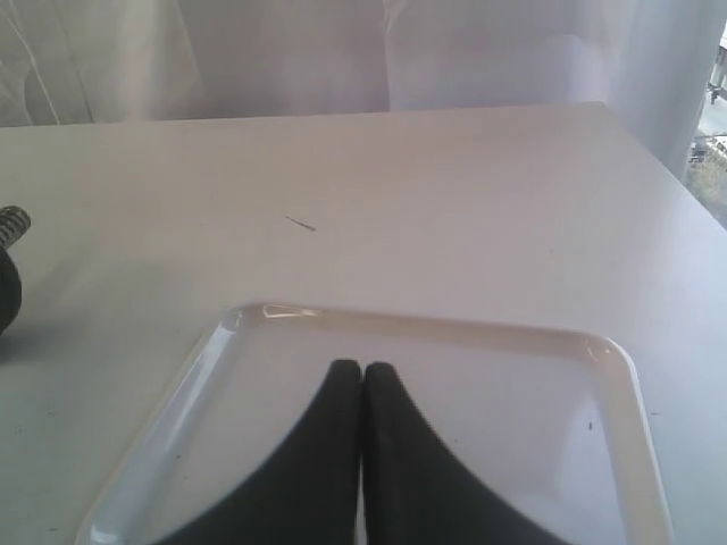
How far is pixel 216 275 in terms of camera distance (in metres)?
0.453

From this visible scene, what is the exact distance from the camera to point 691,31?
64.2 cm

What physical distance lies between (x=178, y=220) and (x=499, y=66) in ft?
1.371

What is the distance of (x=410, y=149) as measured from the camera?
24.27 inches

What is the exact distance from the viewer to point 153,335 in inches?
15.70

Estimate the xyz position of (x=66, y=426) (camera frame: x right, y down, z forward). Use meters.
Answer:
(-0.177, 0.108, 0.339)

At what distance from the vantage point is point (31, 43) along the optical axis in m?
0.689

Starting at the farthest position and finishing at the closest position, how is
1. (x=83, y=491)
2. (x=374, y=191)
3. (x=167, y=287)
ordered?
1. (x=374, y=191)
2. (x=167, y=287)
3. (x=83, y=491)

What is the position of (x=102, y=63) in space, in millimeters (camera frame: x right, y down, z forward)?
(-322, -227, 701)

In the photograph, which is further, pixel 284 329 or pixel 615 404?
pixel 284 329

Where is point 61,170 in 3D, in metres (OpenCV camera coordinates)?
(-0.344, -0.086, 0.647)

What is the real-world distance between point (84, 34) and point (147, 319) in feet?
1.460

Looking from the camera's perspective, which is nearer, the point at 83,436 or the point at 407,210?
the point at 83,436

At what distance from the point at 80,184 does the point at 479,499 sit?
63.9 centimetres

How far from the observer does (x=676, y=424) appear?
30.4cm

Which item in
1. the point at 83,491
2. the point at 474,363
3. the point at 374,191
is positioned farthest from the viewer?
the point at 374,191

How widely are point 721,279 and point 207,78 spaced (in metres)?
0.592

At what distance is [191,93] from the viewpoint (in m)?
0.719

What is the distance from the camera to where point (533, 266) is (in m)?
0.426

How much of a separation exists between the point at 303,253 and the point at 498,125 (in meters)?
0.310

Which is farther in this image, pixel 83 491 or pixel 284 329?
pixel 284 329

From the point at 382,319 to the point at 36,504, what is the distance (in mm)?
224

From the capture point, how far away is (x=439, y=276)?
42.6cm
